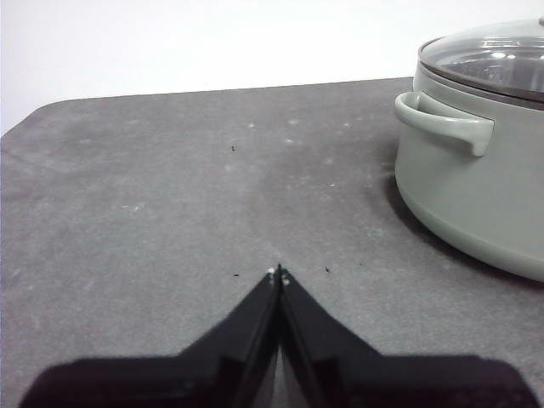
Of the spot at (x=88, y=235) and the spot at (x=126, y=138), is the latter farther from the camera? Yes or no? -> yes
camera distance: the spot at (x=407, y=305) less than the spot at (x=297, y=18)? Yes or no? -> yes
Depth reading at the spot at (x=311, y=344) (cm)? Don't use digits. -> eight centimetres
Length of the straight line joining the spot at (x=111, y=200) and the spot at (x=311, y=344) (cm)? Don't use digits. -> thirty-eight centimetres
How far are the spot at (x=126, y=138) and the spot at (x=314, y=198) from each other (cm)? Don't use digits. -> thirty-one centimetres
